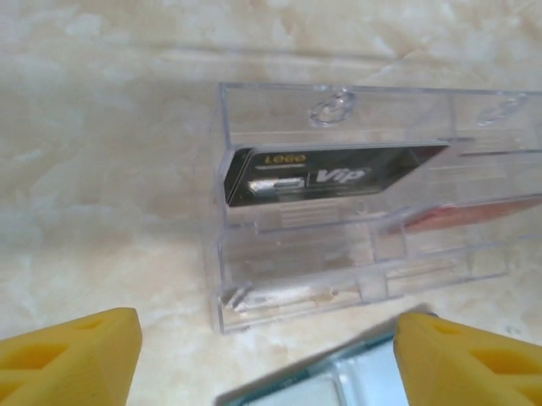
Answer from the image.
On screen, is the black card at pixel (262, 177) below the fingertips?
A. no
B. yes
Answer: A
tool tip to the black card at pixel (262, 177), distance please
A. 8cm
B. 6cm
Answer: B
